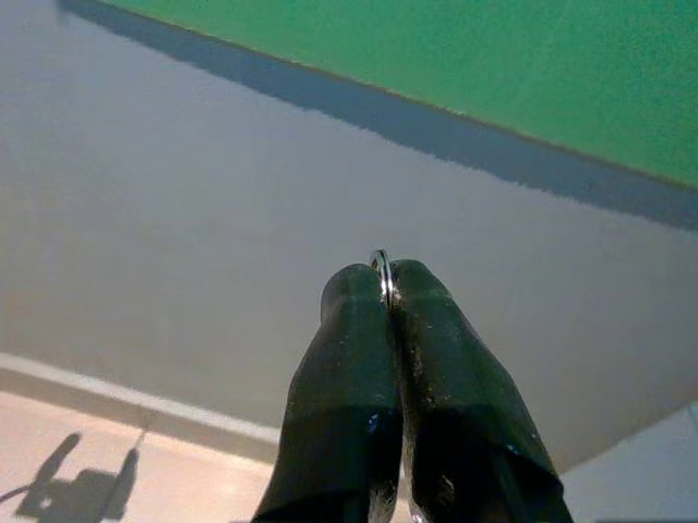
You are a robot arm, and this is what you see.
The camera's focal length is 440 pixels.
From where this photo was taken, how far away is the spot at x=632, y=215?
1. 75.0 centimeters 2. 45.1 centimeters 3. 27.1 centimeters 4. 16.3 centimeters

3

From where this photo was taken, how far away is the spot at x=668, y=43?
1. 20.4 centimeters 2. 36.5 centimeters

1

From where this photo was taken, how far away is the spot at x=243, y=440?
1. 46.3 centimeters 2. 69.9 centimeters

2

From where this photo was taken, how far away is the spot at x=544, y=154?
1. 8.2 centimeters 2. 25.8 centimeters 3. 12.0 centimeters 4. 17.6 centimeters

2

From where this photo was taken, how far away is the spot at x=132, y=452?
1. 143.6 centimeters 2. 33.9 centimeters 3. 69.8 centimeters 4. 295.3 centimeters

3

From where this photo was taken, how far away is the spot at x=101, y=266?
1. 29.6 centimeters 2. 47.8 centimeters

2

